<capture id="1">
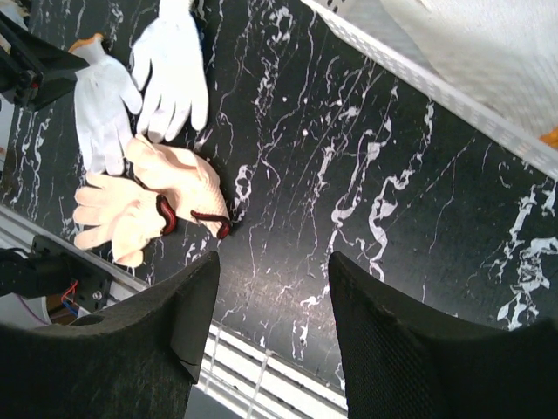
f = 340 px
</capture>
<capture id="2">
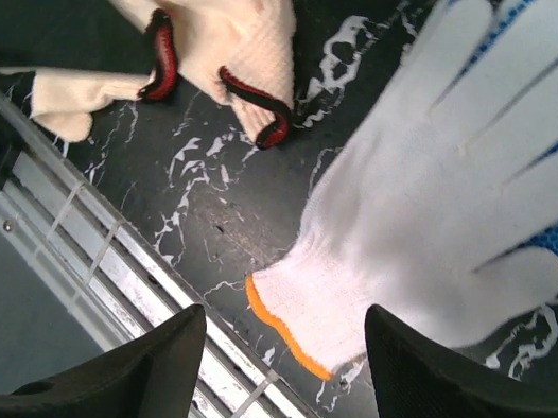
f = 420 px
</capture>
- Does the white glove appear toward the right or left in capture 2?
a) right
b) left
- a
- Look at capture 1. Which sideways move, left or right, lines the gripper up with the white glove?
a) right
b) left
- b
